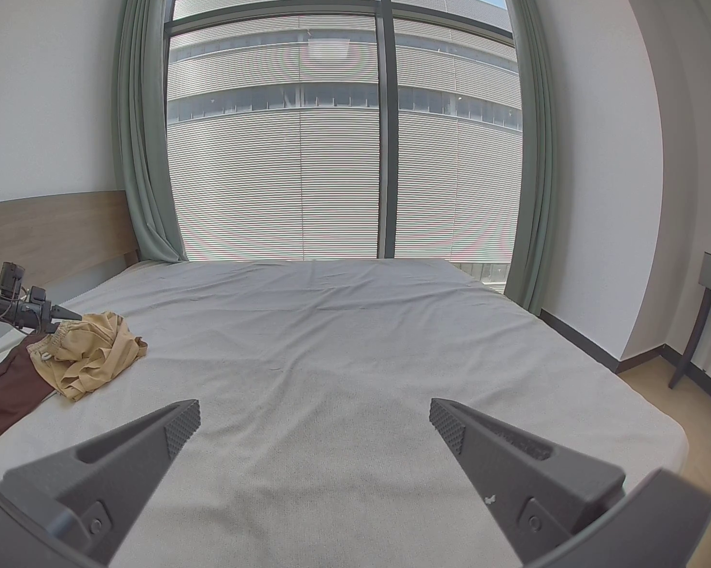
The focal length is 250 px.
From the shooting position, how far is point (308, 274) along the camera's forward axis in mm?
1163

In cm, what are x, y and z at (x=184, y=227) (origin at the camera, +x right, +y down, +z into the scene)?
(-106.8, -36.0, 132.1)

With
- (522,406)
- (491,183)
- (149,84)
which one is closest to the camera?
(522,406)

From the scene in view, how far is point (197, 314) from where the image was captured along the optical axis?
0.709 meters

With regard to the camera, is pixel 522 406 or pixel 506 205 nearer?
pixel 522 406

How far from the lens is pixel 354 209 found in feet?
5.072

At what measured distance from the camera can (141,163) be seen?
1.012m

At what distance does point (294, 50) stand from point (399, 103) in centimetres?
74.5

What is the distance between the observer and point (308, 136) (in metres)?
1.347

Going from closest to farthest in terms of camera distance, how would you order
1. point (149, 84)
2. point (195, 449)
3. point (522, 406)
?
point (195, 449), point (522, 406), point (149, 84)

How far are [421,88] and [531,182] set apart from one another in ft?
2.965

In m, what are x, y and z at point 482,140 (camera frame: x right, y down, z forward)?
(0.854, -0.910, 1.416)

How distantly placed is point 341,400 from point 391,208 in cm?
123.0

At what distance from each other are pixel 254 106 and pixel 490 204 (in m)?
1.618

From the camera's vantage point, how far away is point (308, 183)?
1.435m

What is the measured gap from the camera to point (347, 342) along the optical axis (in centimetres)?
63.8

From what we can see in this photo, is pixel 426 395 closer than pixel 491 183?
Yes

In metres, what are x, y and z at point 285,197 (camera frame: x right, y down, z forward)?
(-0.420, -0.530, 1.427)

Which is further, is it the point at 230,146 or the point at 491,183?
the point at 491,183

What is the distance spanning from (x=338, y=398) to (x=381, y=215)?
1.285 meters

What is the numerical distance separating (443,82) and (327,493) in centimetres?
193.1

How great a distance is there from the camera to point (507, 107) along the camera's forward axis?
1.366 meters

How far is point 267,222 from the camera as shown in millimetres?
1447
